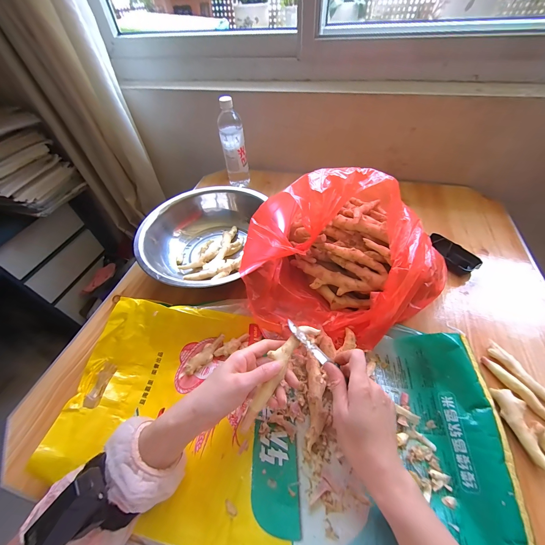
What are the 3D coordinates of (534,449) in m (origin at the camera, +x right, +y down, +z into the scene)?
(0.327, 0.220, 0.310)

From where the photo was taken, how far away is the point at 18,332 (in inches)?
41.24

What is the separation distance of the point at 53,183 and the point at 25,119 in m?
0.17

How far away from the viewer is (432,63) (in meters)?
0.57

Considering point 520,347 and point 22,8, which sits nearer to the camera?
point 520,347

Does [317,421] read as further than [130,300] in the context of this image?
No

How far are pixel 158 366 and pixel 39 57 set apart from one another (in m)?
0.83

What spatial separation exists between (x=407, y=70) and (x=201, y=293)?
2.333ft

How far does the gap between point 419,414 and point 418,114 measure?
661 millimetres

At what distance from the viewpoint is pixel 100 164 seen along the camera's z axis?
830mm

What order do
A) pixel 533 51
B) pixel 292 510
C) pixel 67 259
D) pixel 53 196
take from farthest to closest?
pixel 67 259, pixel 53 196, pixel 533 51, pixel 292 510

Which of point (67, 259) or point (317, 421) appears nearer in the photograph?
point (317, 421)

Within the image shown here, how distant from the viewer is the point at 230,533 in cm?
27.4

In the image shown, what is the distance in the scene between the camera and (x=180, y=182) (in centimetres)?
90.6

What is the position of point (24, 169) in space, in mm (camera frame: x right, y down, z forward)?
(-709, -294, 714)

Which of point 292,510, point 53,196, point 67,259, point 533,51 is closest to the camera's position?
point 292,510

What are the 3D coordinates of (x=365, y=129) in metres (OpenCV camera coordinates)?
(0.257, -0.394, 0.687)

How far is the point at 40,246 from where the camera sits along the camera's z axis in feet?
2.75

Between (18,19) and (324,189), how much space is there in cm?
82.6

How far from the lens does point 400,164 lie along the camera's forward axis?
0.69m

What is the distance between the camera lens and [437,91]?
0.59m

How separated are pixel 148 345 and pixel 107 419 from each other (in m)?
0.11

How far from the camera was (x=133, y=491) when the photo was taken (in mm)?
248
